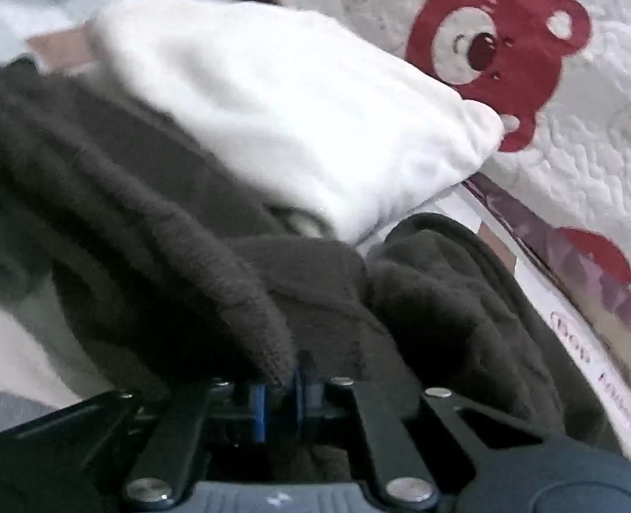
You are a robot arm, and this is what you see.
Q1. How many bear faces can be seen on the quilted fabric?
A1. One

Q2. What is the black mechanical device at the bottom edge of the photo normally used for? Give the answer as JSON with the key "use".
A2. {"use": "gripping and picking up objects"}

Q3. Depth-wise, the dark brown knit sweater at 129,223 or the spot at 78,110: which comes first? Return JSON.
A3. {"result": "dark brown knit sweater at 129,223"}

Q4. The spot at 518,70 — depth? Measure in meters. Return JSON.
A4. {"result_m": 0.509}

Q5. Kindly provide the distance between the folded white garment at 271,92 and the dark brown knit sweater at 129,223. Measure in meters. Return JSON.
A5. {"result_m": 0.222}

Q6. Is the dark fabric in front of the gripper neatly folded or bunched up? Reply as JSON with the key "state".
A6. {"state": "bunched up"}

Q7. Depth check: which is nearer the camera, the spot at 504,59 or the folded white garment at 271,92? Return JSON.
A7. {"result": "folded white garment at 271,92"}

